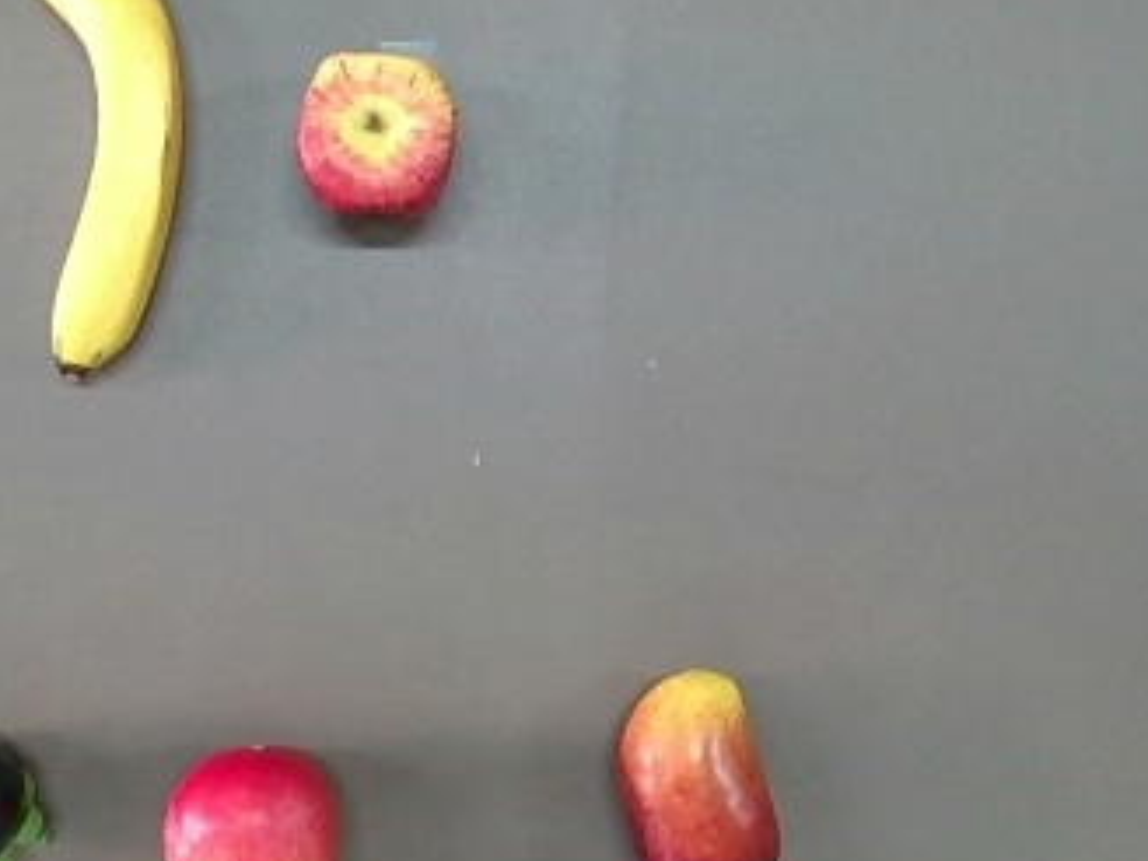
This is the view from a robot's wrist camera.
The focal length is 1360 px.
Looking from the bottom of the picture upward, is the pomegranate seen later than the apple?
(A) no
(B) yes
A
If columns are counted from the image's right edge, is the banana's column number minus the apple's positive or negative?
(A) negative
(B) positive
B
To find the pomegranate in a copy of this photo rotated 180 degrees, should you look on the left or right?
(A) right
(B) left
A
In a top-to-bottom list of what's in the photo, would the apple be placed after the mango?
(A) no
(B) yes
A
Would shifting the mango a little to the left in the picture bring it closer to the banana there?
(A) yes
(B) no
A
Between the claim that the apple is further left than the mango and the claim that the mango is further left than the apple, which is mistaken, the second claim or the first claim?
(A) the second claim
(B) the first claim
A
